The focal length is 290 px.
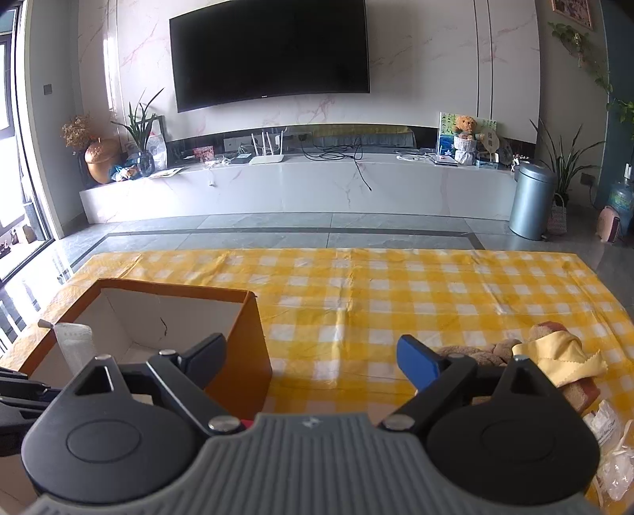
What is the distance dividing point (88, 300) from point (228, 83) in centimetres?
165.3

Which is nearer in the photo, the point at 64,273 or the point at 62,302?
the point at 62,302

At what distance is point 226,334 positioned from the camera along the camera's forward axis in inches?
11.36

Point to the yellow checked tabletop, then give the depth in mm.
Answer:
(357, 285), 436 mm

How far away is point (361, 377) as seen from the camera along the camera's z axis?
0.986ft

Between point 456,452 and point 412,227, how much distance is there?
1543 millimetres

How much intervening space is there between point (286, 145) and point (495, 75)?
142.0cm

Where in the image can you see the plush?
(476, 353)

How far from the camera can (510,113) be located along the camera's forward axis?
1.382 m

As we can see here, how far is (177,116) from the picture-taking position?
66.51 inches

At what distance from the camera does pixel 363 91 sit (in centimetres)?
141.3

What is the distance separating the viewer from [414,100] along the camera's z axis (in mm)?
1480

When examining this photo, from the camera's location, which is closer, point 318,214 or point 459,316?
point 459,316

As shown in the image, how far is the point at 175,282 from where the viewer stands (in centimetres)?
47.0

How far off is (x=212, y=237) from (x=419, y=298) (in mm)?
1328

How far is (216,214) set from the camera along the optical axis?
69.85 inches

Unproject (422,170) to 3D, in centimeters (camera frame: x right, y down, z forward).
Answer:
(59.1, -52.2, 147.9)

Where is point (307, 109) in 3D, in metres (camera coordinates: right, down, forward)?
(-0.033, -0.941, 1.606)

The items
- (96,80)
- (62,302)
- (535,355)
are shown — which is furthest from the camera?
(96,80)

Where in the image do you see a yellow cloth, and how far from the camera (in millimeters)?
(555, 357), 207 millimeters
